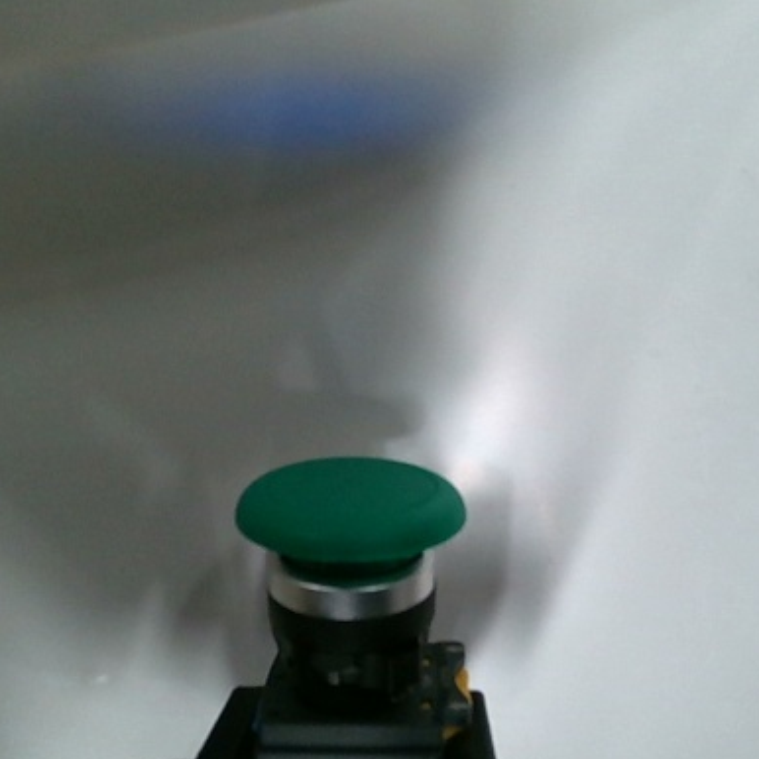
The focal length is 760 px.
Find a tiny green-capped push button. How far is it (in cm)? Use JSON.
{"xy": [339, 510], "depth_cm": 12.8}
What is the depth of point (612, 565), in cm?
18.3
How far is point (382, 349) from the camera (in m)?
0.17
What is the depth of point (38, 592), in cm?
17.8
